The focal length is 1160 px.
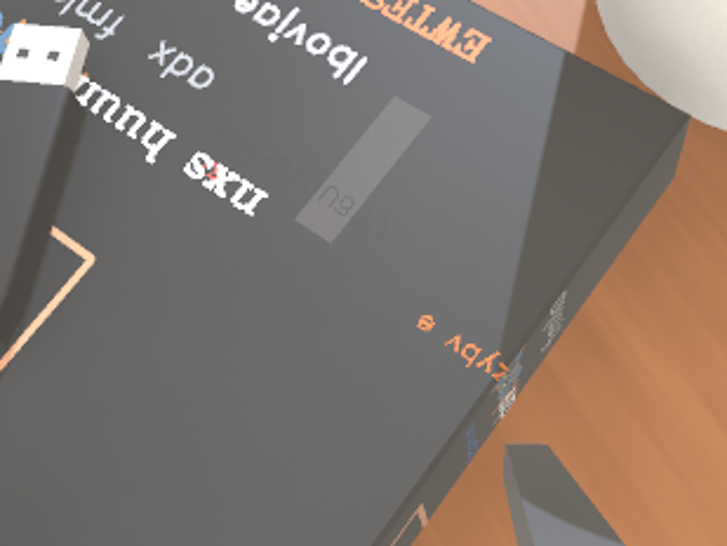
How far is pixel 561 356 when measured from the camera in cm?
18.5

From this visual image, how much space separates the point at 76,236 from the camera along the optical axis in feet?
0.58

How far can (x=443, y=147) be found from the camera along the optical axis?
17.7 cm

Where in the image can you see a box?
[182,323]

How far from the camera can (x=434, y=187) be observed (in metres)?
0.17

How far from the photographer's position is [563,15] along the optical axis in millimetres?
209
